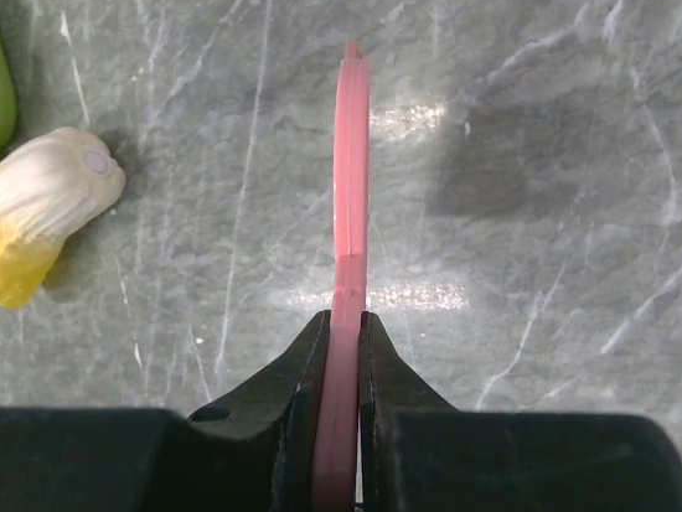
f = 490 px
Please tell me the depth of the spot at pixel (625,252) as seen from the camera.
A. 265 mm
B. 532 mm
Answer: A.
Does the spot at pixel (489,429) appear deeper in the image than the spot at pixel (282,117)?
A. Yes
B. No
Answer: B.
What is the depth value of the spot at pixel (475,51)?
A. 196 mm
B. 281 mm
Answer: B.
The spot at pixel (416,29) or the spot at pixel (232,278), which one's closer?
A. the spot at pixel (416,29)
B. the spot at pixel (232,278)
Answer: A.
